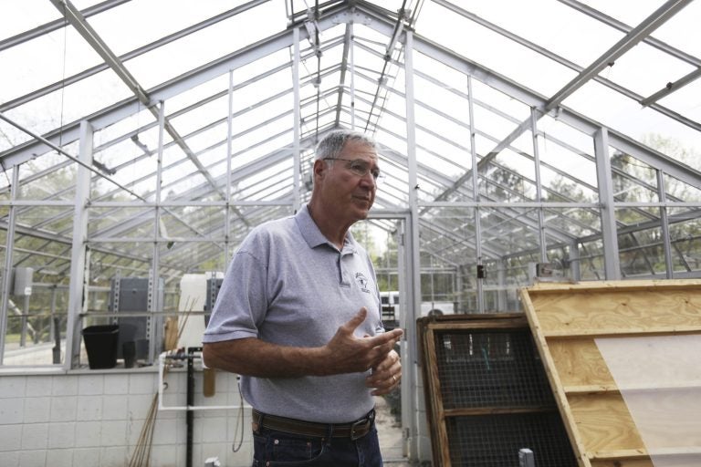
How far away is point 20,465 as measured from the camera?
4.12 metres

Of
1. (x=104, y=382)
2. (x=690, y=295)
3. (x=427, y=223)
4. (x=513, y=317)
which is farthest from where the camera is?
(x=427, y=223)

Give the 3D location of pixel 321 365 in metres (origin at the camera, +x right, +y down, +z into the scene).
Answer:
(-0.06, 0.29, 0.97)

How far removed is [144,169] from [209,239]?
1.34 meters

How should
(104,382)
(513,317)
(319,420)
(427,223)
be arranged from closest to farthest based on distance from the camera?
(319,420)
(513,317)
(104,382)
(427,223)

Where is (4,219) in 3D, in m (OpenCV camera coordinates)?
(-3.71, -0.15, 4.65)

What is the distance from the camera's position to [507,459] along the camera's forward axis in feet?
9.68

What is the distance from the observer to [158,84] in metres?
4.93

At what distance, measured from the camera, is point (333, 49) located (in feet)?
19.2

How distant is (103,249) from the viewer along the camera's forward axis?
16.2ft

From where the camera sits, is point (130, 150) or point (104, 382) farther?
point (130, 150)

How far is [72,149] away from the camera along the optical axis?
476 centimetres

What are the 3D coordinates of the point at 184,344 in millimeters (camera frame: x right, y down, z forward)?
(-1705, 1141, 4469)

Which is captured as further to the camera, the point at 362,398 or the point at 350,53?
the point at 350,53

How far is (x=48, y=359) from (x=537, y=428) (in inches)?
189

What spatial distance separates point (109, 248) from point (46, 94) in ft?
5.70

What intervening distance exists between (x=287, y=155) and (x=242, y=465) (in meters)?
4.06

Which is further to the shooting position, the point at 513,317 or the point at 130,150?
the point at 130,150

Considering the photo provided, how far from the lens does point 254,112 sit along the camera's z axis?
557 cm

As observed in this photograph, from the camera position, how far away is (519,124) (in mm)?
5367

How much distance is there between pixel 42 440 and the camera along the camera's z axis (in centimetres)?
416

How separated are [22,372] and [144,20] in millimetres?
3537

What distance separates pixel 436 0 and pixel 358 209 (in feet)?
14.2
